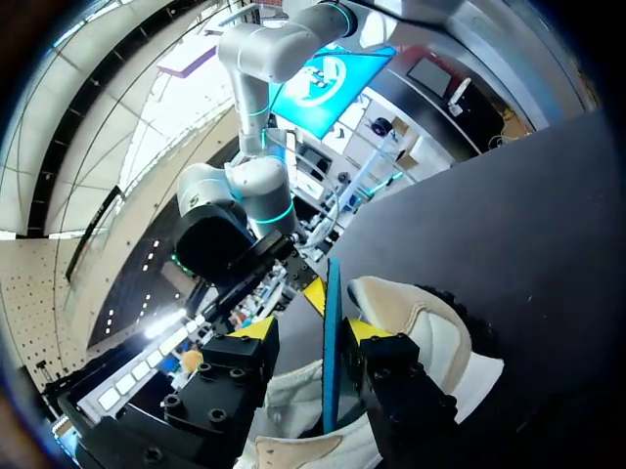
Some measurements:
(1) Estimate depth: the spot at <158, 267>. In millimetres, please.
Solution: 5399 millimetres
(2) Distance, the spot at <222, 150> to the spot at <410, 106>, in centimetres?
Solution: 561.9 centimetres
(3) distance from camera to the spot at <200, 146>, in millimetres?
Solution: 4832 millimetres
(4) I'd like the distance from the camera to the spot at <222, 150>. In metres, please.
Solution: 5.458 metres
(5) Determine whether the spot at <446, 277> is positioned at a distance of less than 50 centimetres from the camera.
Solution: Yes
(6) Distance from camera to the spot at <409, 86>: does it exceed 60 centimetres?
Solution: Yes
